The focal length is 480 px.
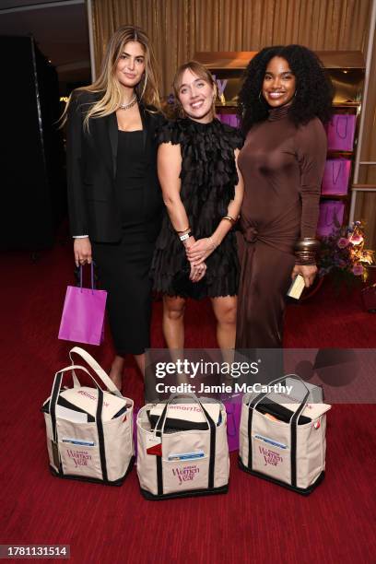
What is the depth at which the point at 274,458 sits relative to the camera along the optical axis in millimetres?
1933

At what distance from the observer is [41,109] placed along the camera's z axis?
5.43m

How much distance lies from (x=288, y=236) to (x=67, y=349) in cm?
185

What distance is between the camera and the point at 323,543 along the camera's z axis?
174 centimetres

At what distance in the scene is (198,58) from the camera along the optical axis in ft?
14.0

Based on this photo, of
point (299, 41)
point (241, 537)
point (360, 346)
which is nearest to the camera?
point (241, 537)

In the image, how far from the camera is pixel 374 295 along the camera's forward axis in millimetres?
3906

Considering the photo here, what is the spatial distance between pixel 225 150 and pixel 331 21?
10.6 ft

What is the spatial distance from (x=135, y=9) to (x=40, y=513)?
4.54m

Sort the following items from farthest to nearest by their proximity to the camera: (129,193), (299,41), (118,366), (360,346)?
1. (299,41)
2. (360,346)
3. (118,366)
4. (129,193)

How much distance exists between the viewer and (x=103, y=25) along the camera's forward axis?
4.81 m

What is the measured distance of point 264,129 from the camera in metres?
2.07

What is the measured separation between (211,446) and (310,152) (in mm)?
1216

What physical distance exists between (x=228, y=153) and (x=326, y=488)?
146cm

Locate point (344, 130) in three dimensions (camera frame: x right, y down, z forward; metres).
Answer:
(1.35, -1.31, 4.16)

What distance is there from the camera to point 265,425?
189 centimetres

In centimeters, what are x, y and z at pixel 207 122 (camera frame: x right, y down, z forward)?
(9, -69, 207)

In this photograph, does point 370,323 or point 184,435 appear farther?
point 370,323

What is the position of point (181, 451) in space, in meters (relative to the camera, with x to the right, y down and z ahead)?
(-0.03, 0.63, 1.80)

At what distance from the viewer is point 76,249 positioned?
2.20 metres

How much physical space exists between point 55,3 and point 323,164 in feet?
15.6

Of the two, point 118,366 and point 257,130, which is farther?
point 118,366

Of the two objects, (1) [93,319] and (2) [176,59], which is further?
(2) [176,59]
